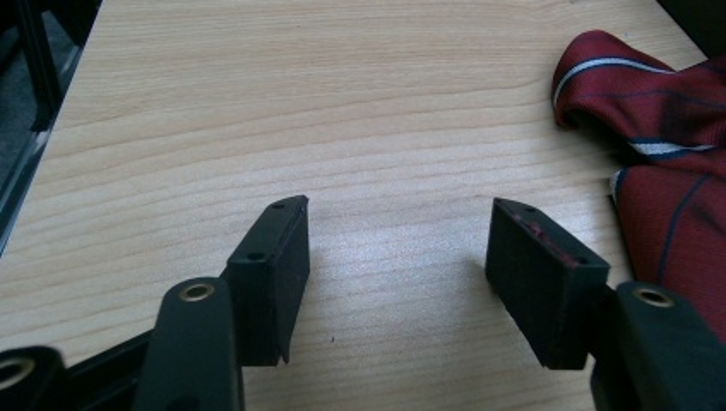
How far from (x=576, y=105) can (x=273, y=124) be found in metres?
0.107

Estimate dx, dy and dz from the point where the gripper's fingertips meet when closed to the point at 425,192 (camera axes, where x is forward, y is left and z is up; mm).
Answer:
(9, -11, 12)

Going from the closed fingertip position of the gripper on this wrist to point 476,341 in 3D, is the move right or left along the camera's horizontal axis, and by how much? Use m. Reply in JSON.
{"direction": "right", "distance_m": 0.021}

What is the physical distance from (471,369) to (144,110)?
0.144 m

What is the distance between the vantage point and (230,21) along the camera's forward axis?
16.9 cm

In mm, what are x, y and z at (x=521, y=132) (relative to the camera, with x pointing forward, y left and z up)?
(136, -58, 27)

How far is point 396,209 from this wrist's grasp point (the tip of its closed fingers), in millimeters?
9

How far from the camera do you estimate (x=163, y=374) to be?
49mm

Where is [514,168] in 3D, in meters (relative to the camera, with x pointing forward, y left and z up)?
(0.128, -0.052, 0.013)

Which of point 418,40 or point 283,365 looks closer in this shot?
point 283,365

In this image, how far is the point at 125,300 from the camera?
10.4 centimetres

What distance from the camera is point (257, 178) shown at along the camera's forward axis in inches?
4.94

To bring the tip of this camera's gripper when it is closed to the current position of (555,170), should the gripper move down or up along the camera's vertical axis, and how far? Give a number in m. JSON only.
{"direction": "up", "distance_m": 0.020}

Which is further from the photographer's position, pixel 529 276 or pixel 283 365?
pixel 283 365

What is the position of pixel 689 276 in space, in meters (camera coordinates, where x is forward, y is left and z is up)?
(0.098, -0.087, -0.019)

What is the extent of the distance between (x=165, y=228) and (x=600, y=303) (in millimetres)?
116

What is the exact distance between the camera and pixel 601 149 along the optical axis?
0.434 ft

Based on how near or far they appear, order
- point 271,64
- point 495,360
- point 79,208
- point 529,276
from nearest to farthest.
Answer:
point 529,276 → point 495,360 → point 79,208 → point 271,64

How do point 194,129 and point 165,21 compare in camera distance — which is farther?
point 165,21

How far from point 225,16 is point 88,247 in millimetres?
118

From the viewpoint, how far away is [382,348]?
0.324 feet

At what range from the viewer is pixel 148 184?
0.407ft

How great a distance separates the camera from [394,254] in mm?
112

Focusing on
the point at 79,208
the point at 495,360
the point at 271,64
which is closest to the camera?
the point at 495,360

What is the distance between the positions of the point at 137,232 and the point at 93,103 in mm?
65

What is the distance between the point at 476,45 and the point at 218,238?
0.132 meters

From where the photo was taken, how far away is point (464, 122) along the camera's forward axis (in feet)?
0.455
